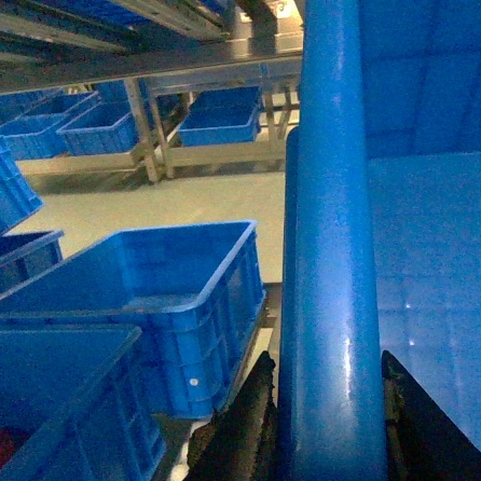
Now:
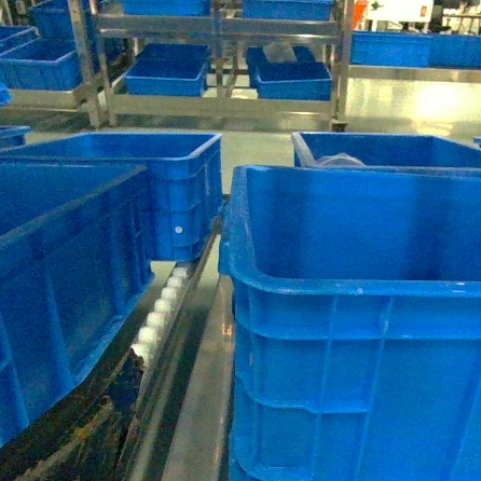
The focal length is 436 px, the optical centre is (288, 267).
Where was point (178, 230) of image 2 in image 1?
[193, 382]
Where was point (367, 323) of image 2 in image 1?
out of view
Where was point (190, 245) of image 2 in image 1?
[209, 398]
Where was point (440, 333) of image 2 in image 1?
out of view
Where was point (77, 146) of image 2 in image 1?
[105, 251]
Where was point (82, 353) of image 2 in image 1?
out of view
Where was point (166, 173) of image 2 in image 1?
[172, 325]
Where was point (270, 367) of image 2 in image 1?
out of view
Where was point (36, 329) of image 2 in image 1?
out of view
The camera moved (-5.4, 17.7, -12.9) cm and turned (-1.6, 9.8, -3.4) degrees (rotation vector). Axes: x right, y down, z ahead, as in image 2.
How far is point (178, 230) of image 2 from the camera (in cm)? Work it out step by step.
In image 1: (193, 382)
Lens distortion: small
With the camera's turn undone = (193, 382) rotated by (1.6, -9.8, 3.4) degrees = (105, 367)
Shift in y = 367 - 230 = 137 px
Pixels from centre = 367 - 267 = 100 px
Depth = (focal length · move down - pixels from centre · move ahead) / shift = (436 · 17.7 - 100 · (-12.9)) / 137 = (7717.2 - (-1290)) / 137 = 9007.2 / 137 = 65.7 cm
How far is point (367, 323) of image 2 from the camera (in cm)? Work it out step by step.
In image 1: out of view, so can't triangulate
Depth by eye ≈ 22.0 cm
